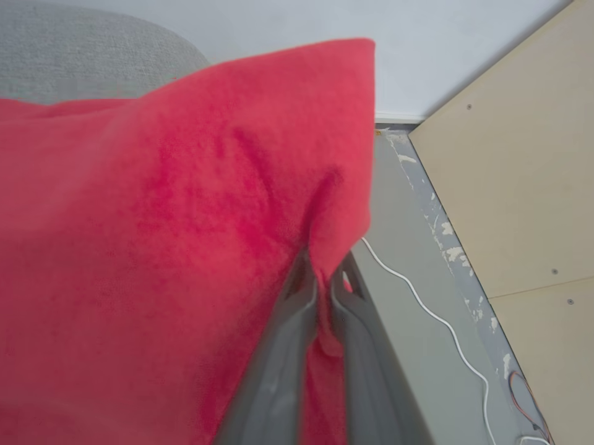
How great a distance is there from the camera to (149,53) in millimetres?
291

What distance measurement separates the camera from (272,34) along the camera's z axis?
49.2cm

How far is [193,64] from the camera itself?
12.38 inches

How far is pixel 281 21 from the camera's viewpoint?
1.566ft

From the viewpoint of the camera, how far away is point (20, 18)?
244mm

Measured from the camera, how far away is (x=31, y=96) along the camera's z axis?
0.22 metres

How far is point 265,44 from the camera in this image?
50.4 cm
